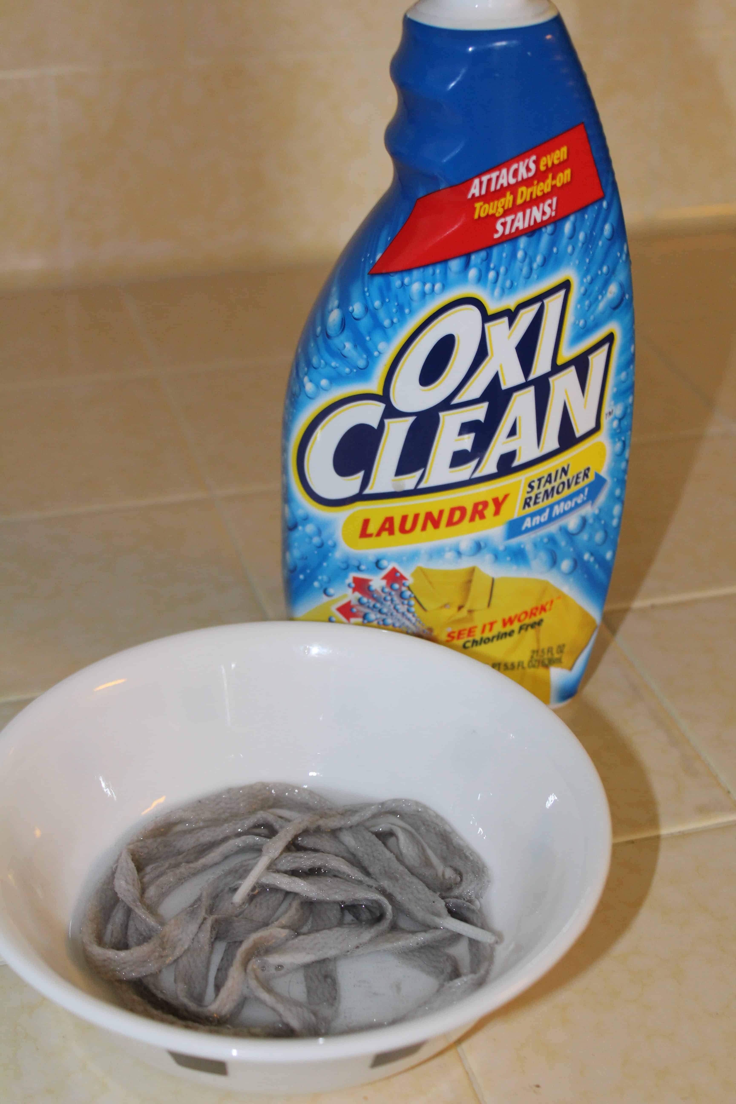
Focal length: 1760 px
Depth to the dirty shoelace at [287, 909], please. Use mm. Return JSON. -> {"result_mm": 457}
